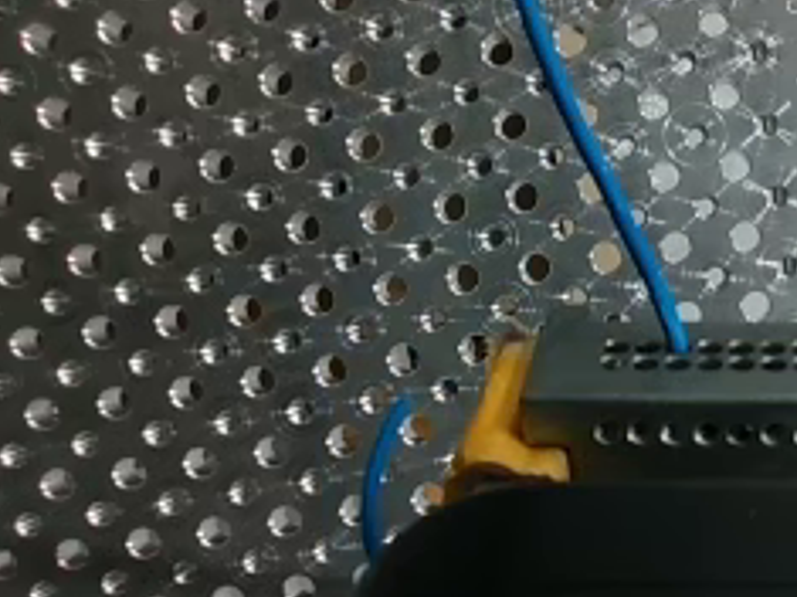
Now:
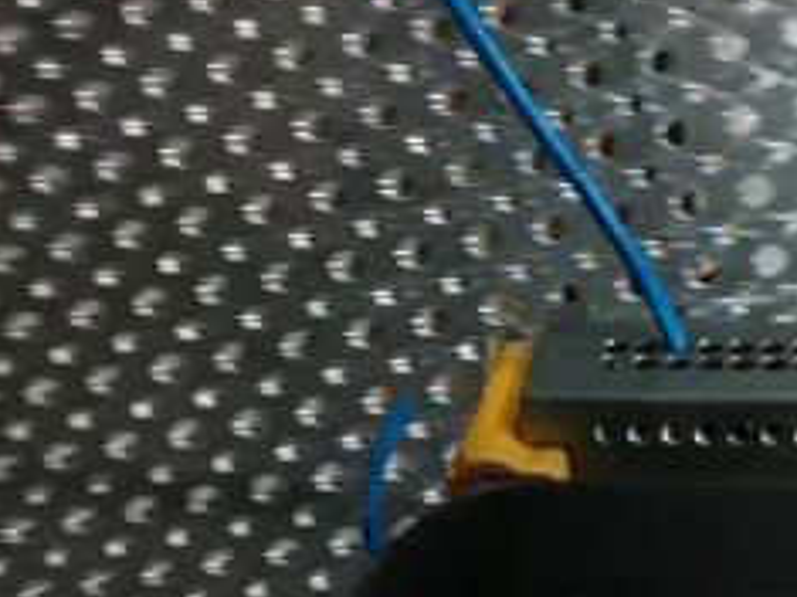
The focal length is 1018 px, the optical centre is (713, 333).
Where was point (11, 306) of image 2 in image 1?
out of view
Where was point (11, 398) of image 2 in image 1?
out of view
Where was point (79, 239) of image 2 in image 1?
out of view
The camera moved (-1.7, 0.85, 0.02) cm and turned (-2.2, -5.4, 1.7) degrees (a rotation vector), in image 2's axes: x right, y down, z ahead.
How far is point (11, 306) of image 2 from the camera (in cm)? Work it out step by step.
Same point in image 1: out of view, so can't triangulate
Estimated depth ≈ 30.8 cm
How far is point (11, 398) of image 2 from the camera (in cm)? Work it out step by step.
Same point in image 1: out of view, so can't triangulate
Estimated depth ≈ 31.1 cm
